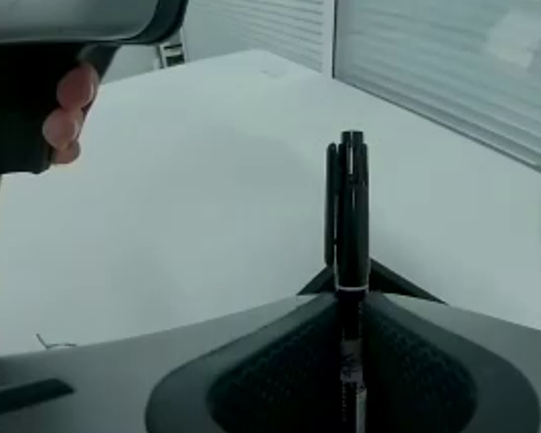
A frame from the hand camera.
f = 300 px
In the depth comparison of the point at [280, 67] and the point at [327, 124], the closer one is the point at [327, 124].
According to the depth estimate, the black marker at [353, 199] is 10.2 cm from the camera.
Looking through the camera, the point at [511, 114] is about 31.3 cm away.
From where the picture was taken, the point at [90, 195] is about 37.8 cm away.
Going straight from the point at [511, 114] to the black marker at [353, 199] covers 38.4 cm.
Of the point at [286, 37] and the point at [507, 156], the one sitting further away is the point at [286, 37].
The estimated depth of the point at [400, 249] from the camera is 27.6 cm.
